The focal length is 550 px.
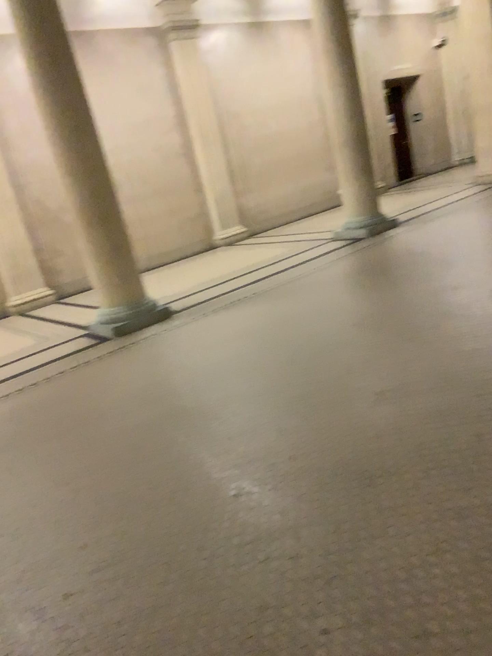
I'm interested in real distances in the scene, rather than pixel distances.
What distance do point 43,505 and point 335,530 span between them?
155 centimetres

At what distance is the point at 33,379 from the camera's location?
16.1ft

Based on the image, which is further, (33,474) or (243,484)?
(33,474)

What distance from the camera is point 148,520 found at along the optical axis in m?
2.45

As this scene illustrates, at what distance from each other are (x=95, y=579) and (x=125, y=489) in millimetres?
618

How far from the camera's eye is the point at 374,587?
180 cm

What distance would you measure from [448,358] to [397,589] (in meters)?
1.87

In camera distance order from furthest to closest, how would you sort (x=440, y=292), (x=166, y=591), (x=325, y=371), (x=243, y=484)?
1. (x=440, y=292)
2. (x=325, y=371)
3. (x=243, y=484)
4. (x=166, y=591)

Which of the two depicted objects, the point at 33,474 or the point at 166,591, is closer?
the point at 166,591

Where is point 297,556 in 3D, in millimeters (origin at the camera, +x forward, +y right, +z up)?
(2023, 195, -872)

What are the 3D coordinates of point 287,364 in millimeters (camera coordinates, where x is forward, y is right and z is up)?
(3910, 303, -308)

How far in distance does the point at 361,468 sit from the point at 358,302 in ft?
8.49

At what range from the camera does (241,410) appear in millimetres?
3365

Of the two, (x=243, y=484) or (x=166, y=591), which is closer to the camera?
(x=166, y=591)

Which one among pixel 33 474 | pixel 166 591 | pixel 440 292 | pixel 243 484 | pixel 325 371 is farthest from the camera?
pixel 440 292

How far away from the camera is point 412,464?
240 cm

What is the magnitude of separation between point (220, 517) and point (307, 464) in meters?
0.51

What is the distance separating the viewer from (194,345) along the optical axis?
15.9ft

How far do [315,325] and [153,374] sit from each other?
1385mm

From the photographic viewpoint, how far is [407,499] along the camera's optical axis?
2.18 metres

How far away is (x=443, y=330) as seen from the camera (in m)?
3.79

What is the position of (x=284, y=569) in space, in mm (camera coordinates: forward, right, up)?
(1977, 144, -898)

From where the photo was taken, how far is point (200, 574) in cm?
205
